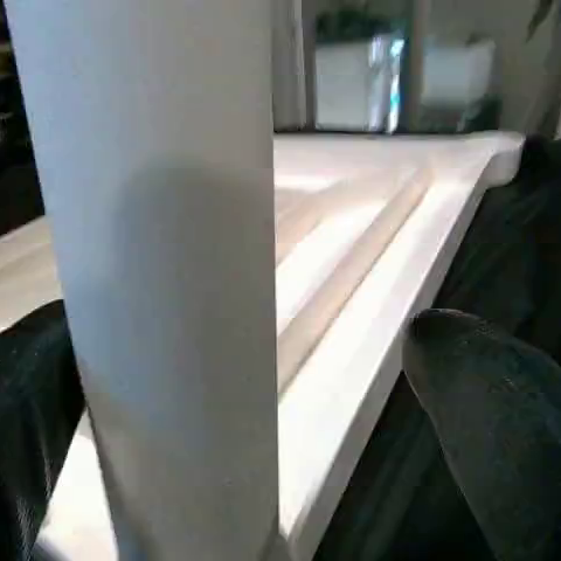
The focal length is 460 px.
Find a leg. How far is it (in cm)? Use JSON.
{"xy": [165, 269], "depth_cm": 6.9}
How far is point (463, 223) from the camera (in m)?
0.354
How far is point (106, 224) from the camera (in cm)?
6.8
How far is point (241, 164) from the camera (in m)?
0.068
